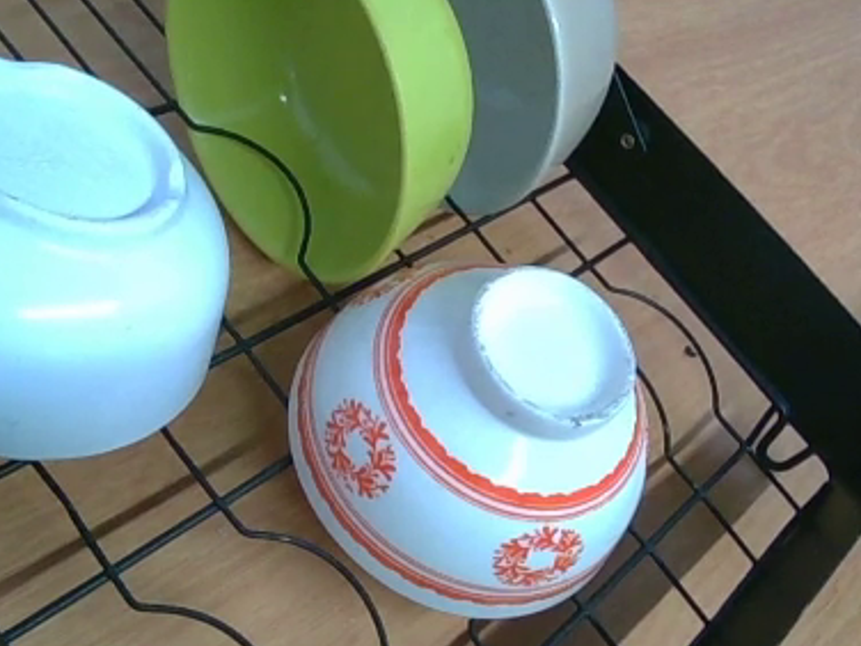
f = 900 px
Question: 20 cm: is the red-patterned white bowl at (468,422) wider than that?
Answer: no

Question: Which is the more faraway one, the red-patterned white bowl at (468,422) or the yellow-green bowl at (314,33)?
Answer: the yellow-green bowl

